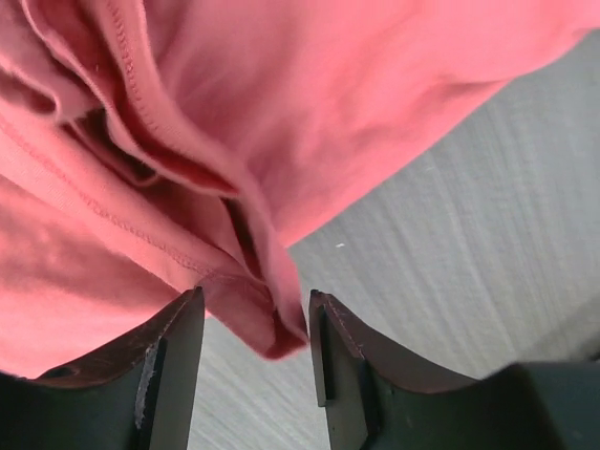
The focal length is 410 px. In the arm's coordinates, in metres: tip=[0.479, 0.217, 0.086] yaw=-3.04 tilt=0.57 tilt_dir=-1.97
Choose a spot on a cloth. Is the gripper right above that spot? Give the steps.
Cloth: pixel (134, 152)
Going straight down, the gripper lands at: (256, 298)
Error right in the picture ≈ -0.038 m
Error up in the picture ≈ 0.054 m
Picture right, in the arm's axes = (cos(yaw), sin(yaw)) = (cos(-3.04), sin(-3.04)) = (-0.995, -0.101)
Picture up, in the arm's axes = (-sin(yaw), cos(yaw)) = (0.101, -0.995)
Move = error right * picture right + error up * picture up = -0.038 * (-0.995, -0.101) + 0.054 * (0.101, -0.995) = (0.043, -0.050) m
Goal = tip + move = (0.479, 0.217) + (0.043, -0.050) = (0.522, 0.167) m
Length of the move = sqrt(0.043^2 + (-0.050)^2) = 0.066 m
Lined up (within 0.02 m)? 0.066 >= 0.02, so no
